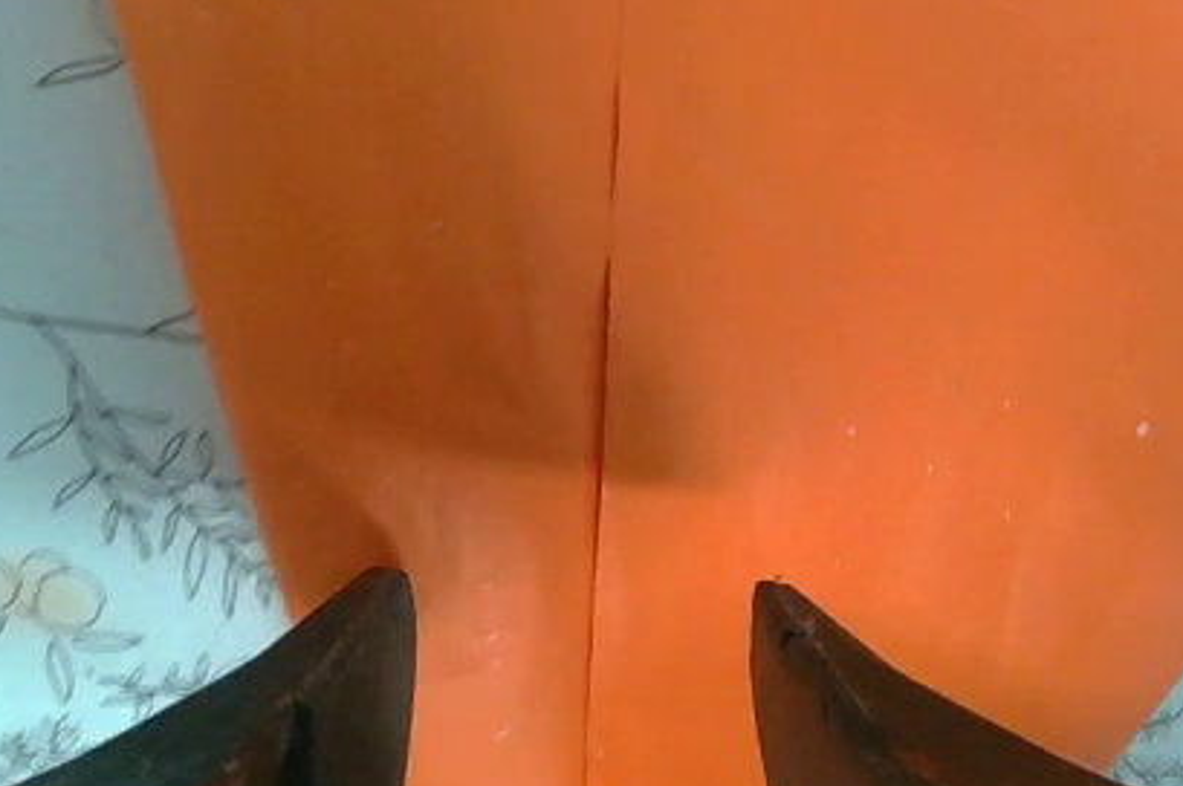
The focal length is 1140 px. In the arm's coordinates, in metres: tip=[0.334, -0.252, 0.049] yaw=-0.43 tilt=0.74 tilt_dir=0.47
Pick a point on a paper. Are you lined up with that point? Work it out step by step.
Paper: pixel (872, 195)
Going straight down, the gripper lands at: (494, 532)
Error right in the picture ≈ 0.062 m
Error up in the picture ≈ 0.048 m
Picture right, in the arm's axes = (cos(yaw), sin(yaw)) = (cos(-0.43), sin(-0.43)) = (0.909, -0.417)
Picture up, in the arm's axes = (-sin(yaw), cos(yaw)) = (0.417, 0.909)
Move = error right × picture right + error up × picture up = 0.062 × (0.909, -0.417) + 0.048 × (0.417, 0.909) = (0.076, 0.018) m
Goal = tip + move = (0.334, -0.252) + (0.076, 0.018) = (0.410, -0.234) m
Distance to move = √(0.076² + 0.018²) = 0.078 m
Lined up (within 0.02 m)? 0.078 ≥ 0.02, so no
